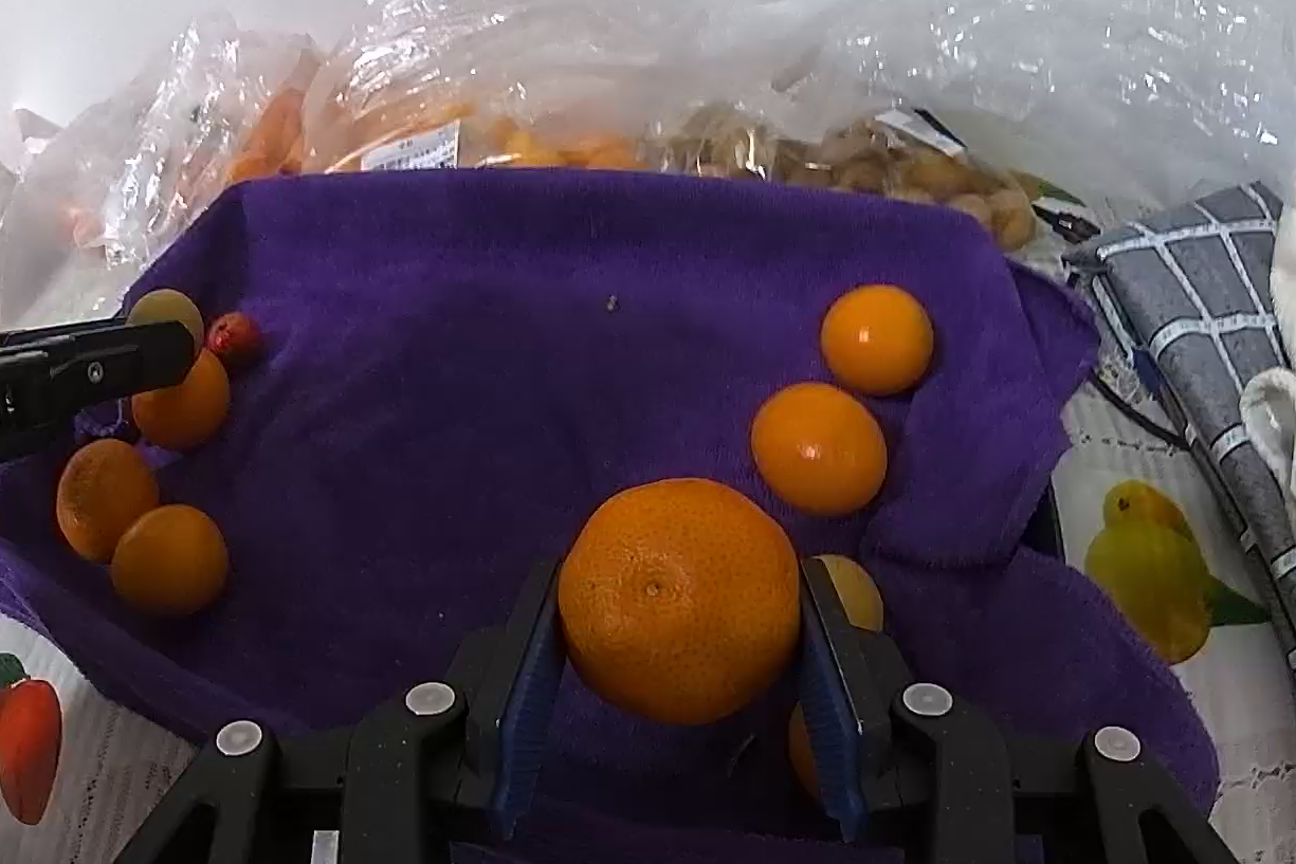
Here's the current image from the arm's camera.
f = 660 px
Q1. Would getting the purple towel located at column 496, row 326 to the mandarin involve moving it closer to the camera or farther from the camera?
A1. Closer.

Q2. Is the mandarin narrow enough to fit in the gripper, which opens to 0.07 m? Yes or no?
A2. Yes.

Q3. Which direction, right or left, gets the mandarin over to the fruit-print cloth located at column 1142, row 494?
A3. Right.

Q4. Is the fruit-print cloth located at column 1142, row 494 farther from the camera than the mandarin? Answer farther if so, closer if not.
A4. Farther.

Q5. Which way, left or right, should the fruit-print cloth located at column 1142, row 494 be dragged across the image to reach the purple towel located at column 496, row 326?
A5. Left.

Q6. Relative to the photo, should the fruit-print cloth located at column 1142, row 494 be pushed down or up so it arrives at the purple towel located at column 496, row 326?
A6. Up.

